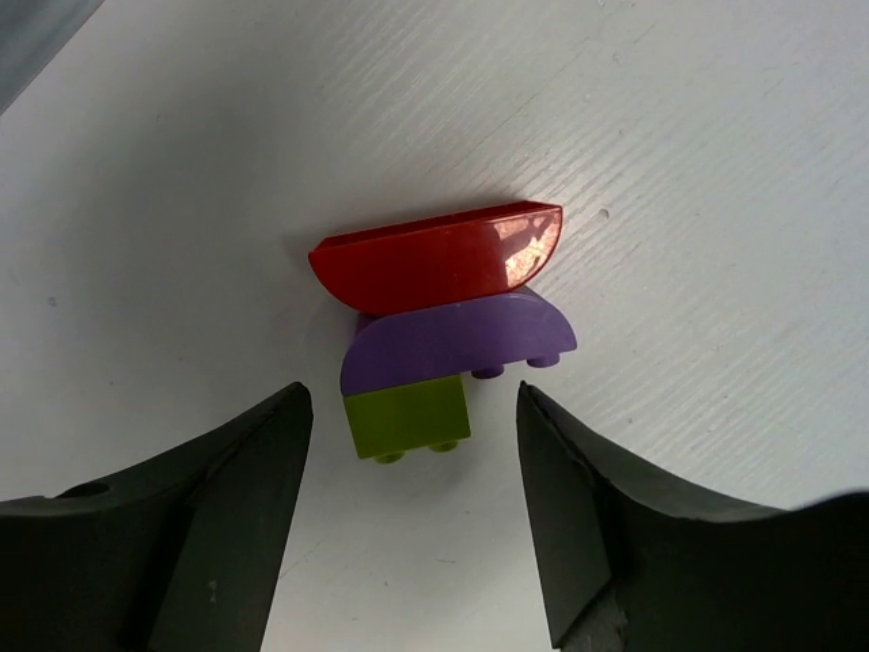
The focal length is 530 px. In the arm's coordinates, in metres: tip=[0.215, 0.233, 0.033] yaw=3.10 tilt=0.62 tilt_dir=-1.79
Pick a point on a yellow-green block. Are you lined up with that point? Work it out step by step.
Yellow-green block: pixel (397, 420)
Where the gripper would land if lowered vertically: (412, 393)
Error right in the image ≈ -0.005 m
Error up in the image ≈ -0.004 m
Image right, in the arm's axes = (cos(yaw), sin(yaw)) = (cos(3.10), sin(3.10)) = (-0.999, 0.042)
Image up, in the arm's axes = (-sin(yaw), cos(yaw)) = (-0.042, -0.999)
Move = error right * image right + error up * image up = -0.005 * (-0.999, 0.042) + (-0.004) * (-0.042, -0.999) = (0.005, 0.004) m
Goal = tip + move = (0.215, 0.233) + (0.005, 0.004) = (0.220, 0.237) m
Length of the move = sqrt(0.005^2 + 0.004^2) = 0.006 m
Lined up (within 0.02 m)? 0.006 < 0.02, so yes
